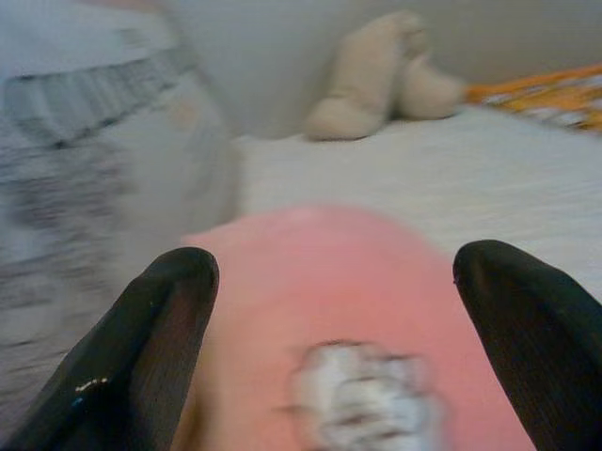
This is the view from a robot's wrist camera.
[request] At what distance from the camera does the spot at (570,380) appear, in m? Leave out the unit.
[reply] 0.062
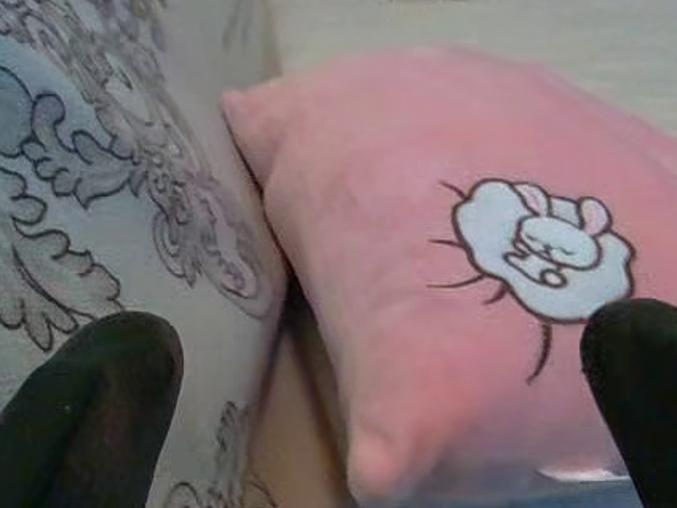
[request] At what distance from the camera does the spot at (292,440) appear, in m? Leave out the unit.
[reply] 0.320
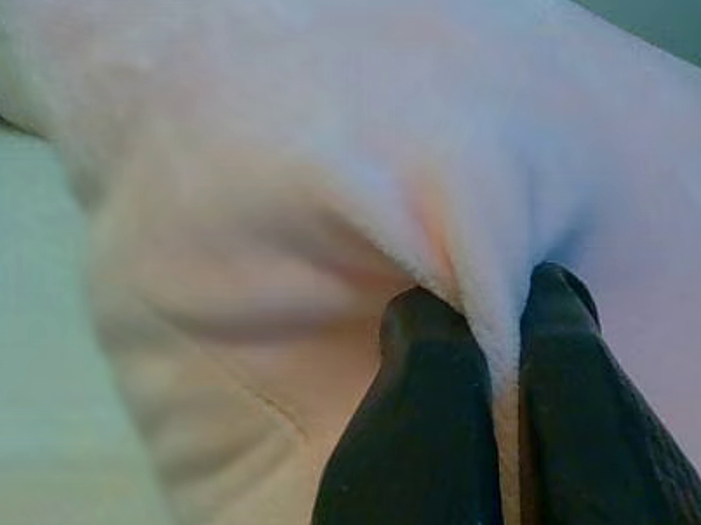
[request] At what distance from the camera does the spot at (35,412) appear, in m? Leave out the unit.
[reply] 0.487
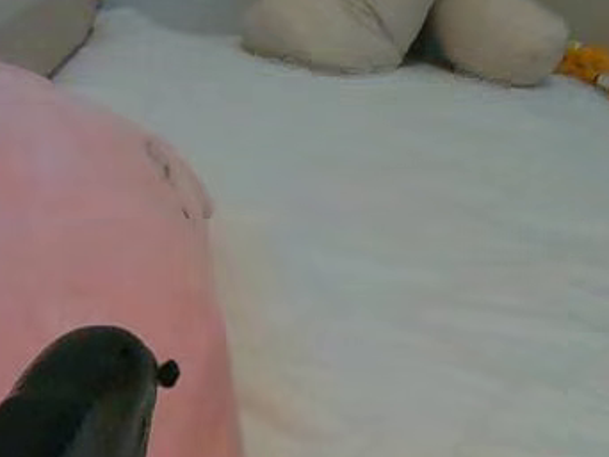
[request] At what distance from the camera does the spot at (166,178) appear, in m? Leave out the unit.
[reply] 0.321
